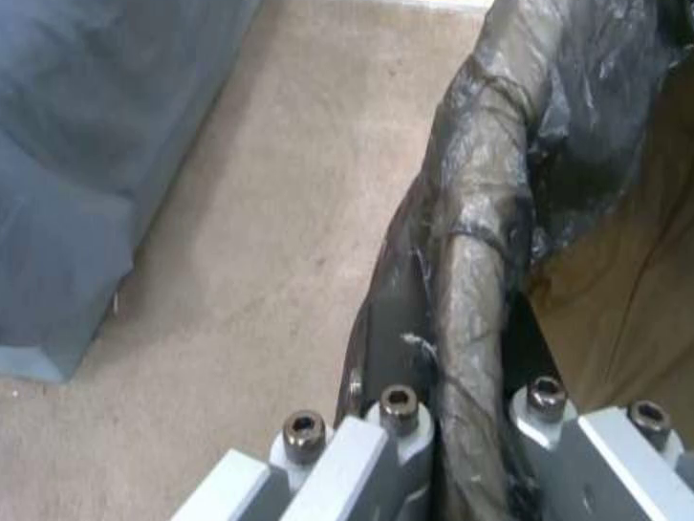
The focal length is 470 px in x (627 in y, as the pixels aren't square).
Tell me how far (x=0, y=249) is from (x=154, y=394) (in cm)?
21.2

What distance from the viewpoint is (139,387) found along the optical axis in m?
0.57

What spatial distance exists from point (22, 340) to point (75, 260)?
84 mm

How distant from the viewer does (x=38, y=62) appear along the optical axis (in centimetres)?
43.5

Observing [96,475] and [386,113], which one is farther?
[386,113]

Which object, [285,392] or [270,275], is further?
[270,275]

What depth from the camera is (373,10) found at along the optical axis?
3.304 ft

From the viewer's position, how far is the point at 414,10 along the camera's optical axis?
100.2 centimetres

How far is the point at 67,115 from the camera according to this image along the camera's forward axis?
1.514 ft

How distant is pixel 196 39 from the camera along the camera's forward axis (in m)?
0.68

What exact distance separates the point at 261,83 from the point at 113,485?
1.893 ft

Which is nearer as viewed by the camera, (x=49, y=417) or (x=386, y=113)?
(x=49, y=417)

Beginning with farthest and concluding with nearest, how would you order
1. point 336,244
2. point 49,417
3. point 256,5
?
1. point 256,5
2. point 336,244
3. point 49,417

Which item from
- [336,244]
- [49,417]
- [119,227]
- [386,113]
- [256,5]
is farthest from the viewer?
[256,5]

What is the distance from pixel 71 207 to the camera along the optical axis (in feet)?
1.45

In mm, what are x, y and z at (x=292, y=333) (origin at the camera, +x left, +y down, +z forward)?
(68, 71, 601)

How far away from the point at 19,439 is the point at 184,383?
0.601ft

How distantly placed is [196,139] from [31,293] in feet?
1.35

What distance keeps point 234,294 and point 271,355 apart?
3.69 inches

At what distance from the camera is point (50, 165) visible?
437 mm

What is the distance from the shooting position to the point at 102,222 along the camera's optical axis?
1.534 ft

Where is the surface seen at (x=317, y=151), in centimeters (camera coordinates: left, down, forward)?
(4.5, -13.4, 78.2)

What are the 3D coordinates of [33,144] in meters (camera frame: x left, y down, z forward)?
(0.270, -0.075, 0.424)
